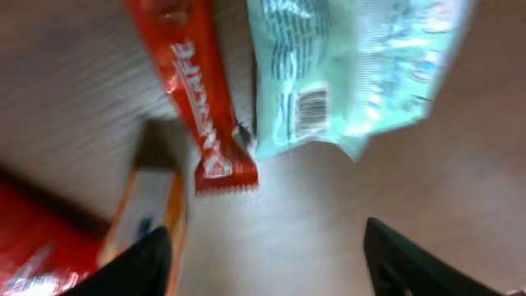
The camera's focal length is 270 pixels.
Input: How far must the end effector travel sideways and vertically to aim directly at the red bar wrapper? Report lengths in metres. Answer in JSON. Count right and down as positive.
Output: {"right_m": -0.030, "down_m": -0.065}
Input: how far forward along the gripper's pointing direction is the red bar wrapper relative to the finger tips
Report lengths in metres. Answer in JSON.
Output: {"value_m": 0.037}
